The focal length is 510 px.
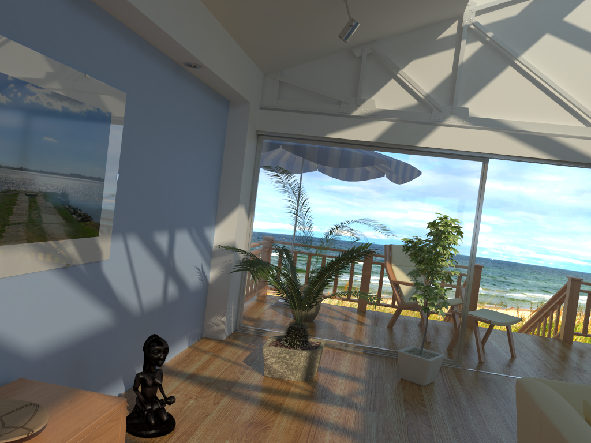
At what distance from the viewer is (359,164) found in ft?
16.2

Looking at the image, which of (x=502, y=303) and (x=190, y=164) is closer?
(x=190, y=164)

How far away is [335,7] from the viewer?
385cm

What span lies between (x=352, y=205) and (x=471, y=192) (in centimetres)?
111

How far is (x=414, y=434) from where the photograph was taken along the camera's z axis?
10.5 ft

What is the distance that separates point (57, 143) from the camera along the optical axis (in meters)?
2.32

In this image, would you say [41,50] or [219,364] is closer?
[41,50]

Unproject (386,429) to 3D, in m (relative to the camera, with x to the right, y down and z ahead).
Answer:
(0.58, 1.31, 3.23)

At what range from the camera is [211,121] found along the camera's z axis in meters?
4.29

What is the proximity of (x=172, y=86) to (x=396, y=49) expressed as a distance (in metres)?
2.37

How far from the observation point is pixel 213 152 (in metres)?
4.43

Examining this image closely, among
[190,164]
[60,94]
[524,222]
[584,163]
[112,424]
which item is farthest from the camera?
[524,222]

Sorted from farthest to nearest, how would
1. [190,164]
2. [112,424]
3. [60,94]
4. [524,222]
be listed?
[524,222] → [190,164] → [60,94] → [112,424]

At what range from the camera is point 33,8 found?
6.81 feet

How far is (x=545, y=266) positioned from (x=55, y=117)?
10.6m

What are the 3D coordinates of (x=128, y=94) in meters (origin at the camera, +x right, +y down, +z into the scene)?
(-0.95, -0.72, 2.90)

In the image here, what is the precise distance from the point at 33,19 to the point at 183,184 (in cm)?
188

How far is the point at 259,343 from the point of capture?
4788 millimetres

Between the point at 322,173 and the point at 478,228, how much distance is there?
1.54 m

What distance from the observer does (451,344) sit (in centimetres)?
483

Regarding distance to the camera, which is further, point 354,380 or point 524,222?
point 524,222

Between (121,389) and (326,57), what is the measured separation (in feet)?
11.3

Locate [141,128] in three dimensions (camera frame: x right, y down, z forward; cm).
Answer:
(-93, -56, 310)
